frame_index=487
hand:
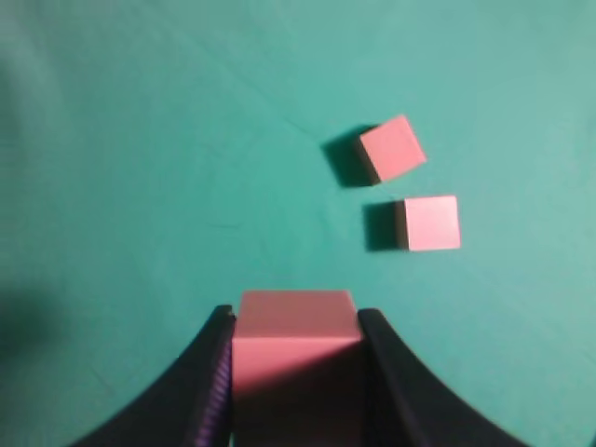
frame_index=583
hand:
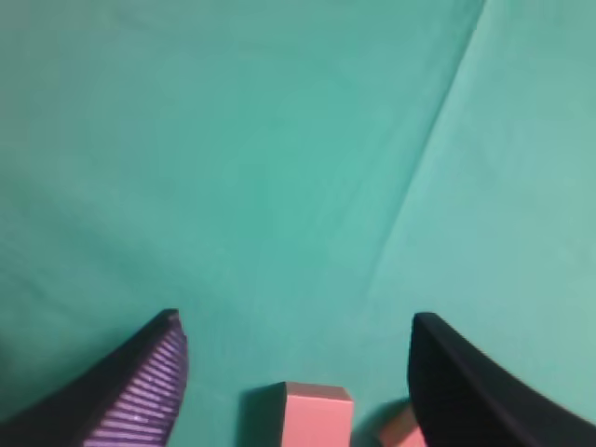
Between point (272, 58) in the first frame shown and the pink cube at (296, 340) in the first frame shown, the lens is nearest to the pink cube at (296, 340) in the first frame shown.
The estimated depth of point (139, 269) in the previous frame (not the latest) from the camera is 29 centimetres.
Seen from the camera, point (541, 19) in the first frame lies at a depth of 31 centimetres.
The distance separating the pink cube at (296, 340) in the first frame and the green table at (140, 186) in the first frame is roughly 22 centimetres.
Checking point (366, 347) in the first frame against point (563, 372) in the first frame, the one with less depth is point (366, 347) in the first frame.
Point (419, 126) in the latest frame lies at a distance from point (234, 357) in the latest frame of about 18 centimetres.
